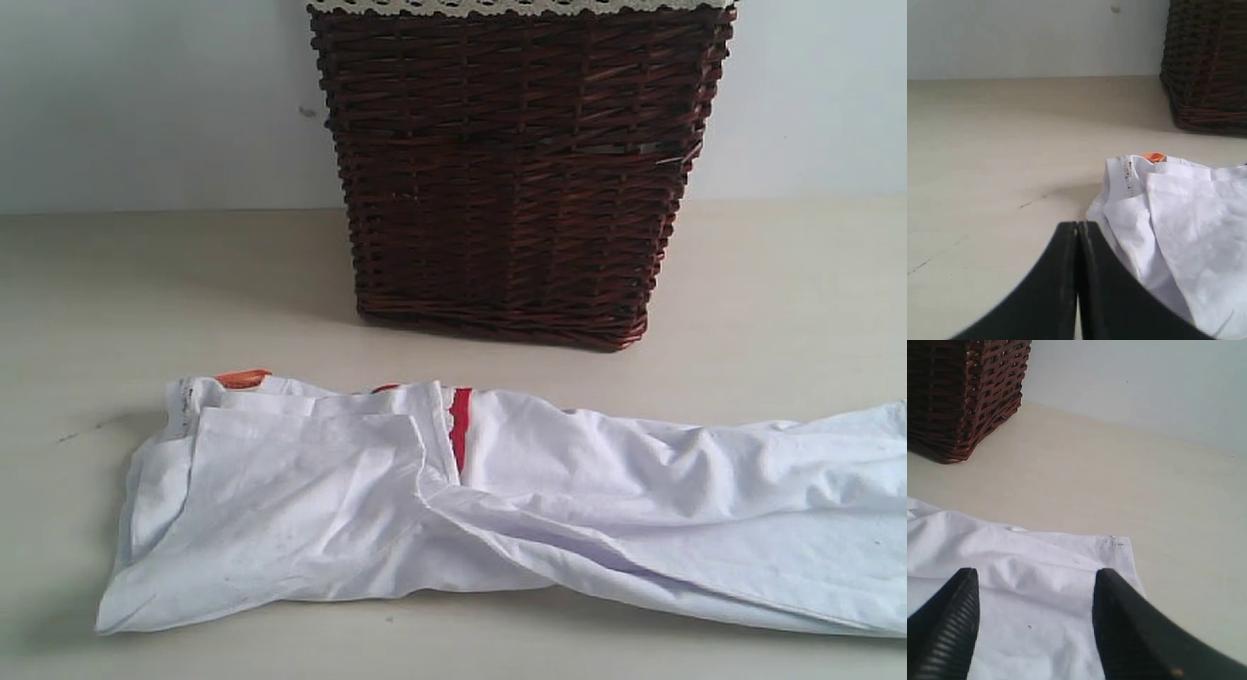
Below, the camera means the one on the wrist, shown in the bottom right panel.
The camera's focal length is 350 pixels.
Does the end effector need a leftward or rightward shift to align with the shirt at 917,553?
Left
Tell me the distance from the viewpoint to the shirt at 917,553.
32.3 centimetres
